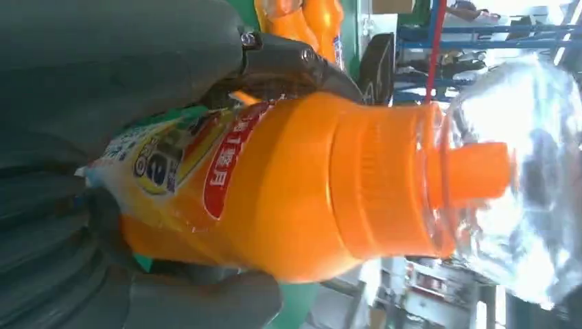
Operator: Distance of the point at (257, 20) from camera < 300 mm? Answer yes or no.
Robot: No
